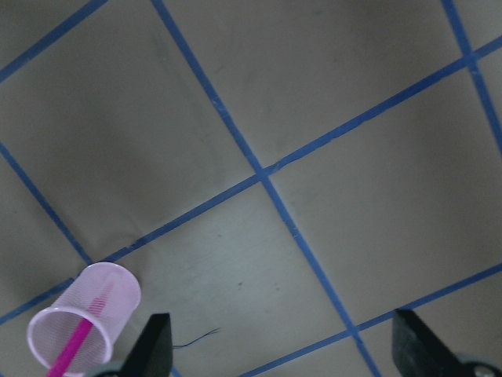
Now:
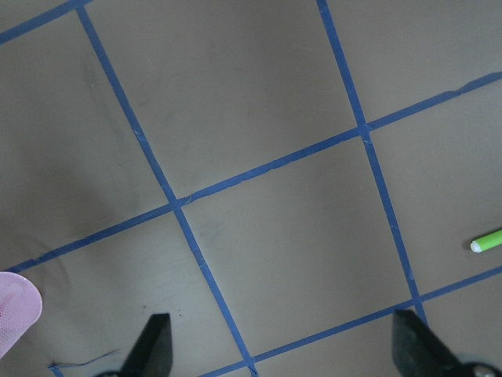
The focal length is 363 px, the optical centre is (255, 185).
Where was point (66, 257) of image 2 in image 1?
[157, 241]
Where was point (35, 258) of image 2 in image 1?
[128, 246]
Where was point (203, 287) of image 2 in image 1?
[299, 257]
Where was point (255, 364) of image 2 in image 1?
[359, 332]
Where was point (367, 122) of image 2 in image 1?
[474, 49]
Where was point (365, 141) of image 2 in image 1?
[472, 73]
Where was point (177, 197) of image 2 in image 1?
[264, 166]
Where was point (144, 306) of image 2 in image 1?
[240, 283]
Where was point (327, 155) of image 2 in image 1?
[427, 97]
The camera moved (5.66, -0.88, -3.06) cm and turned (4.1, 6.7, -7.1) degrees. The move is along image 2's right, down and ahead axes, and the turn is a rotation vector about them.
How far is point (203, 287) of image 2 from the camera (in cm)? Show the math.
Same point in image 1: (299, 257)
Lens distortion: small
Corrected for the turn = (299, 257) rotated by (-4.1, -6.7, 7.1) degrees = (246, 286)
Disparity in x = 246 - 203 = 43 px
Pixels from centre = 246 - 255 = -9 px
Depth = (focal length * move right - pixels from centre * move ahead) / disparity = (363 * 5.66 - (-9) * (-3.06)) / 43 = (2054.58 - 27.54) / 43 = 2027.04 / 43 = 47.1 cm
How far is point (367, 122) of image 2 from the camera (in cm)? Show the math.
Same point in image 1: (474, 49)
Lens distortion: small
Corrected for the turn = (474, 49) rotated by (-4.1, -6.7, 7.1) degrees = (428, 108)
Disparity in x = 428 - 367 = 61 px
Pixels from centre = 428 - 255 = 173 px
Depth = (focal length * move right - pixels from centre * move ahead) / disparity = (363 * 5.66 - 173 * (-3.06)) / 61 = (2054.58 - (-529.38)) / 61 = 2583.96 / 61 = 42.4 cm
